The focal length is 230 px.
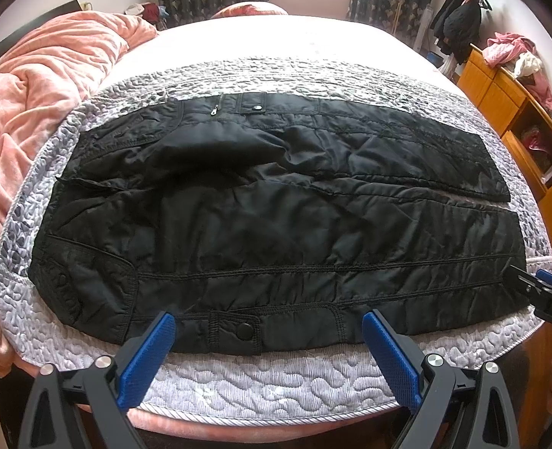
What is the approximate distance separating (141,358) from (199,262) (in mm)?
188

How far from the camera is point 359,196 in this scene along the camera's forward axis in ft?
0.963

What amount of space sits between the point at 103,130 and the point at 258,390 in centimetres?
51.8

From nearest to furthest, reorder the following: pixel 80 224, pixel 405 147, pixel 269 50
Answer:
pixel 80 224 → pixel 405 147 → pixel 269 50

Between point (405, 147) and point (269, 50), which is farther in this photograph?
point (269, 50)

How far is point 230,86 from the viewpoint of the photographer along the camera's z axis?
1.465ft

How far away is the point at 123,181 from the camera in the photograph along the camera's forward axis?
0.284m

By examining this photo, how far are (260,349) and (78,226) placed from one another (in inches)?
11.65

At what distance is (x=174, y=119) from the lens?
13.94 inches

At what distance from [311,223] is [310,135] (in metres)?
0.144

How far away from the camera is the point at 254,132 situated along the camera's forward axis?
1.026 ft

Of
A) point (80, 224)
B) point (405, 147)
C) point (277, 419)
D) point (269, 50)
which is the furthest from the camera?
point (269, 50)

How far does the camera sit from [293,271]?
0.255m

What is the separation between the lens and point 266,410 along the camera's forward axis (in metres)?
0.188

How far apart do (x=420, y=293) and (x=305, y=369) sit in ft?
0.559

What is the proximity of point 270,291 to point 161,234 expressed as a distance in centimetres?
15.1

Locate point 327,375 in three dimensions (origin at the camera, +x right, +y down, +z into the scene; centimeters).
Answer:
(5.8, 16.1, 21.2)

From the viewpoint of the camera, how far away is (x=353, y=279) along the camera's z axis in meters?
0.257

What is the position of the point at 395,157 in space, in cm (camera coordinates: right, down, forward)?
(18.7, -10.9, 32.6)

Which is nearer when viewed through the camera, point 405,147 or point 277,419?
point 277,419

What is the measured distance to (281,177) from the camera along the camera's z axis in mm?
291

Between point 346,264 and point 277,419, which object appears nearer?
point 277,419

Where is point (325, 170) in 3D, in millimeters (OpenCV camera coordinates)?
(66, -73, 304)
